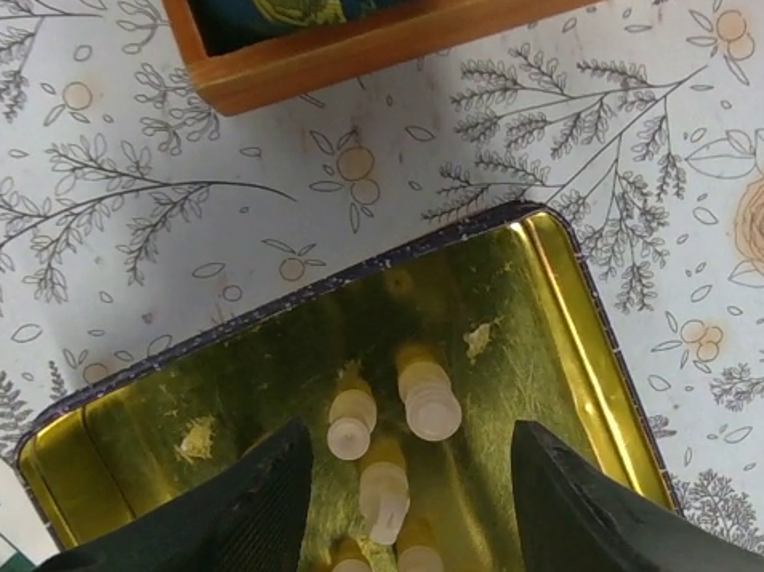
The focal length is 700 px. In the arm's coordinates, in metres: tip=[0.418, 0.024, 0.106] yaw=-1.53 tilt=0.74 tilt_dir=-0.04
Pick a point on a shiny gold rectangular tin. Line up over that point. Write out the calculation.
Shiny gold rectangular tin: at (482, 295)
Spot straight below the gripper: (396, 367)
Error right in the picture: about 0.030 m
Error up in the picture: about 0.025 m
Picture right, in the arm's axes = (cos(yaw), sin(yaw)) = (cos(-1.53), sin(-1.53)) = (0.041, -0.999)
Picture up, in the arm's axes = (-sin(yaw), cos(yaw)) = (0.999, 0.041)
Move = error right * picture right + error up * picture up = 0.030 * (0.041, -0.999) + 0.025 * (0.999, 0.041) = (0.026, -0.029) m
Target = tip + move = (0.418, 0.024) + (0.026, -0.029) = (0.444, -0.005) m
Length of the move = sqrt(0.026^2 + (-0.029)^2) = 0.039 m
Lined up before the move (within 0.02 m)? 0.039 >= 0.02, so no
